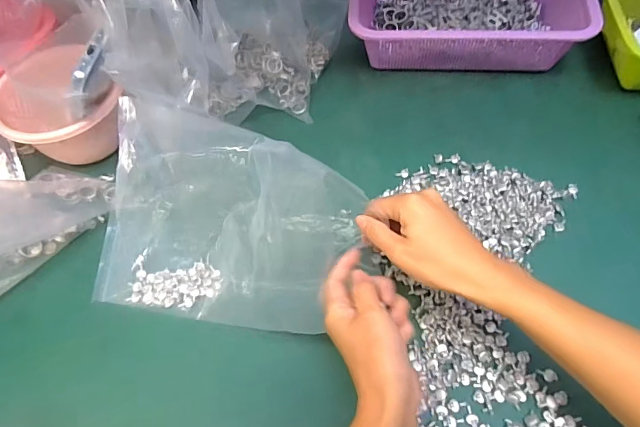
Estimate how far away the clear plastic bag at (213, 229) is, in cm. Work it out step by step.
Opposite edges: (112, 197), (360, 242)
True size ≈ 24.1 cm
Size in the image = sqrt((360 - 112)^2 + (242 - 197)^2) = 252 px
Focal length ≈ 430 px
Distance = focal length * true size / size in the image = 430 * 24.1 / 252 = 41.1 cm
